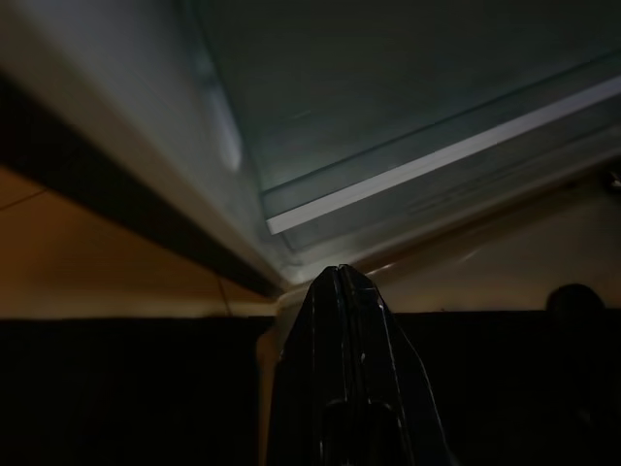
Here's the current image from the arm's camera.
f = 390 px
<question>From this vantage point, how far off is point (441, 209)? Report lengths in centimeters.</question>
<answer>40.6 centimeters</answer>
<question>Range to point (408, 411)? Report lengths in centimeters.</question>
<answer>6.6 centimeters</answer>
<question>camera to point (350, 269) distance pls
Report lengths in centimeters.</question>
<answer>10.1 centimeters</answer>
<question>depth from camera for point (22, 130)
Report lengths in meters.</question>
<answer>0.095 meters</answer>
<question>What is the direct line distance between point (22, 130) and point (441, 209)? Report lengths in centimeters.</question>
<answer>37.4 centimeters</answer>
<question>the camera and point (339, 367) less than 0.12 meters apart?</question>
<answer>Yes</answer>
